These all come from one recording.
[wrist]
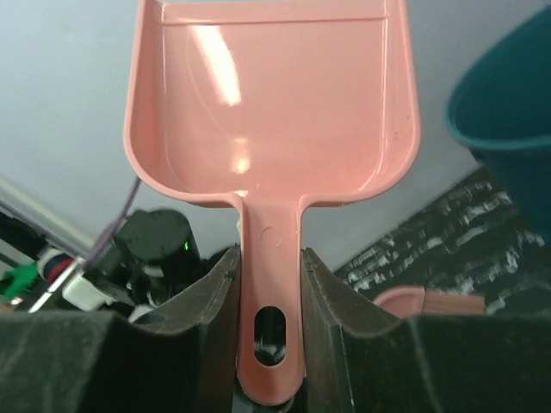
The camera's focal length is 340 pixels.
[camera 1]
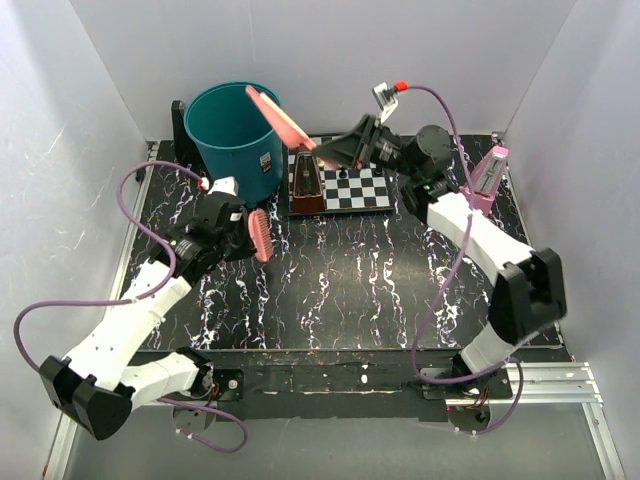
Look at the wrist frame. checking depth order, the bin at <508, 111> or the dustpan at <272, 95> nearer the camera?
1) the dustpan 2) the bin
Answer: 1
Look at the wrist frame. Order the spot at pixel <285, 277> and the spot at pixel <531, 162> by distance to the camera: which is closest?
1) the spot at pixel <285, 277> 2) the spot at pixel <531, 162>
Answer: 1
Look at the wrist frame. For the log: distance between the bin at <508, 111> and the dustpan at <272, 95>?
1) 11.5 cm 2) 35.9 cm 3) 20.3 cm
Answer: 2
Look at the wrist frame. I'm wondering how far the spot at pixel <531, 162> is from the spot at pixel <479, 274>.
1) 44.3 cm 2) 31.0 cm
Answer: 2
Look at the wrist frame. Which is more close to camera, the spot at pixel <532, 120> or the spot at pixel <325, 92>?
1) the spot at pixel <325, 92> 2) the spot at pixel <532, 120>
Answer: 1
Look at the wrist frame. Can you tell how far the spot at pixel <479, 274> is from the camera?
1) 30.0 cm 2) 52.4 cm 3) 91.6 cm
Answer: 2
